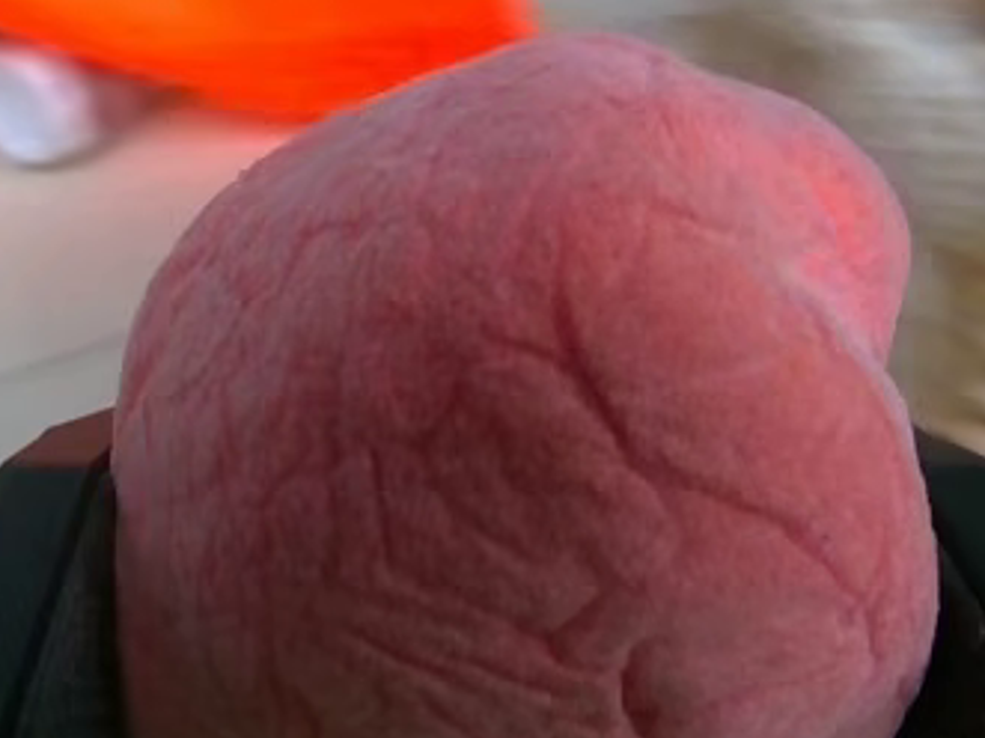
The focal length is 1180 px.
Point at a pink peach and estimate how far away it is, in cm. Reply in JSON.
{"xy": [528, 528], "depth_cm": 6.0}
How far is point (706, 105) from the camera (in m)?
0.071
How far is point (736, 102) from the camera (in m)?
0.074
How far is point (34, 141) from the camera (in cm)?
27.9
